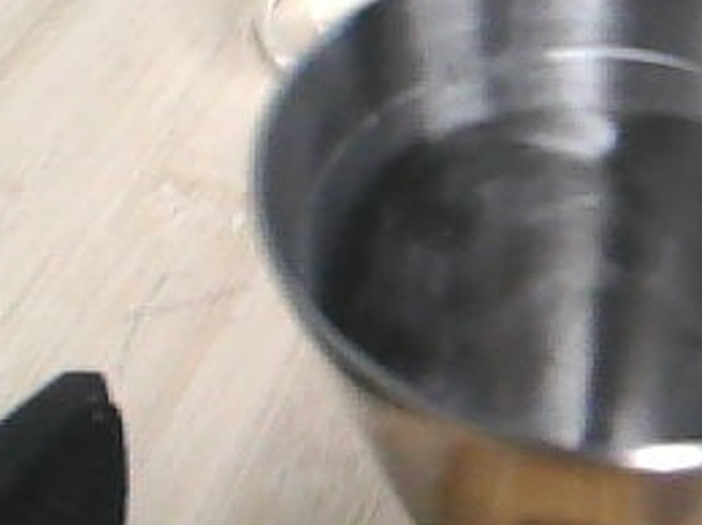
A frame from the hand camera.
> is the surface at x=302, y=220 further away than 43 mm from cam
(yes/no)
Yes
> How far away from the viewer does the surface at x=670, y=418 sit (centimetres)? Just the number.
11.8
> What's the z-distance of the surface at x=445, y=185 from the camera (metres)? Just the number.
0.118
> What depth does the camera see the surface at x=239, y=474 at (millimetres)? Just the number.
206
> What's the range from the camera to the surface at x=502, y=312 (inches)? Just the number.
4.8
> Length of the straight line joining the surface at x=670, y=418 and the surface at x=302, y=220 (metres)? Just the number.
0.038
